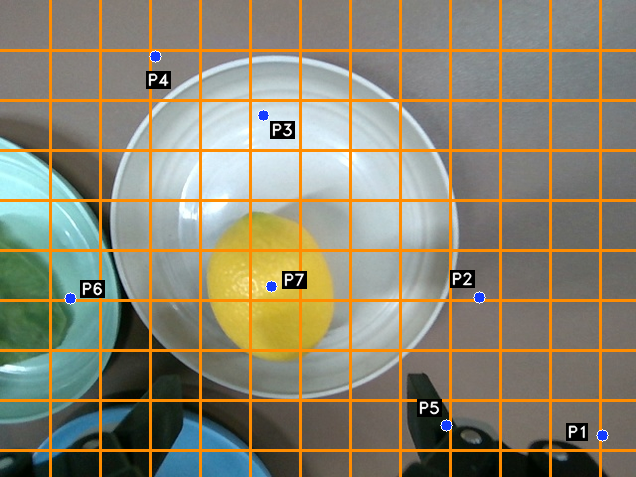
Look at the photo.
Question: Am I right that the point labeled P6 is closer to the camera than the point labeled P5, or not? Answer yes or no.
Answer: no

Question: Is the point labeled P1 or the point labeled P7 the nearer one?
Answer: the point labeled P7

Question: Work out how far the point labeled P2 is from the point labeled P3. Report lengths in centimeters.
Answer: approx. 17.0 centimeters

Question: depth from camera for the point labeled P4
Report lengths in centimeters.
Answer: approx. 22.4 centimeters

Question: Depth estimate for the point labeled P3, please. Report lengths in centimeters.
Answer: approx. 21.6 centimeters

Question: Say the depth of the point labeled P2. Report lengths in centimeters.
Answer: approx. 23.8 centimeters

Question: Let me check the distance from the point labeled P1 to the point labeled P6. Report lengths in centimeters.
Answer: approx. 36.3 centimeters

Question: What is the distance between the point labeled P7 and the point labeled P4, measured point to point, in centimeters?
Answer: approx. 15.5 centimeters

